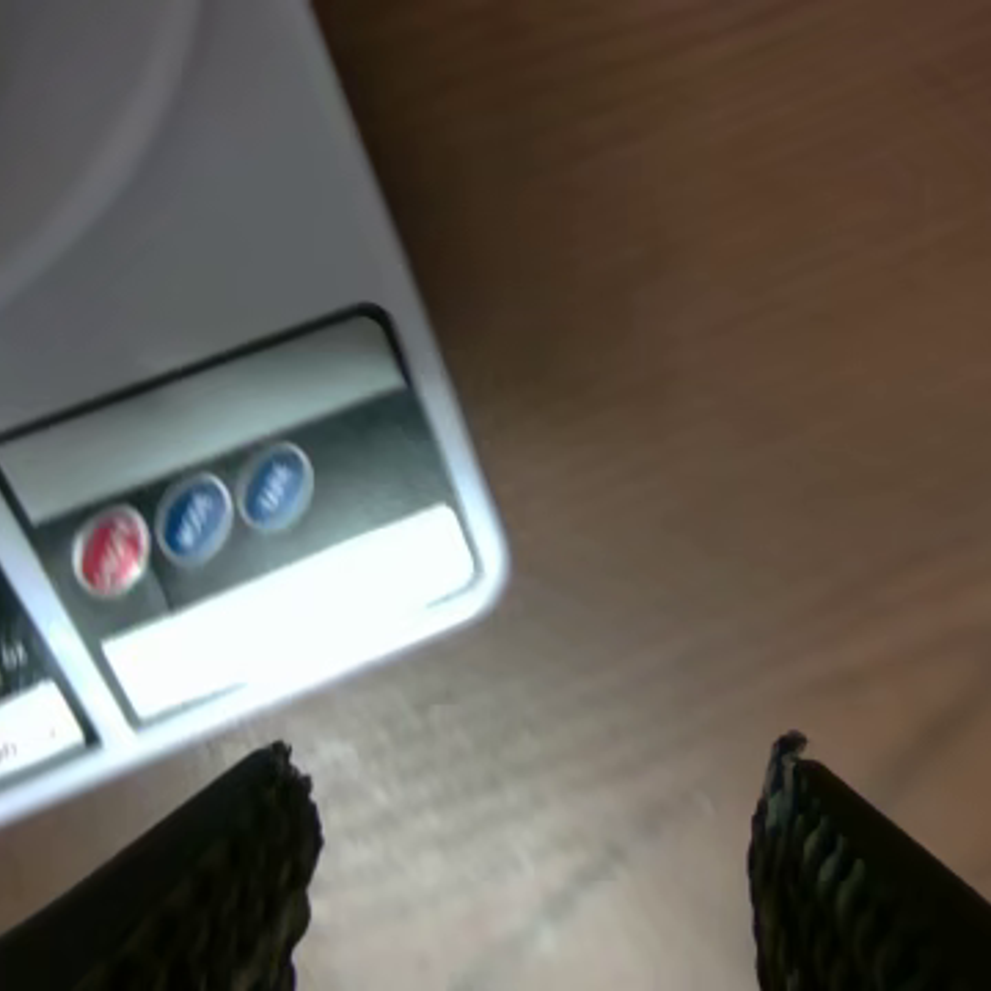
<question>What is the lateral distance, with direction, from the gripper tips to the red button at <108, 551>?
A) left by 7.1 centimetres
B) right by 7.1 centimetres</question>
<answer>A</answer>
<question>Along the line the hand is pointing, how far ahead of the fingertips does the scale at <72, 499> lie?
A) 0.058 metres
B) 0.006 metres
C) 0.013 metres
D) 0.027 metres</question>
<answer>A</answer>
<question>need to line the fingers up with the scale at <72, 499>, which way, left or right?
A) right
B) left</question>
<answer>B</answer>
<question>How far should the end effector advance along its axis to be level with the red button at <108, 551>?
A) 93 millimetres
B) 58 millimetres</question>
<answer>B</answer>
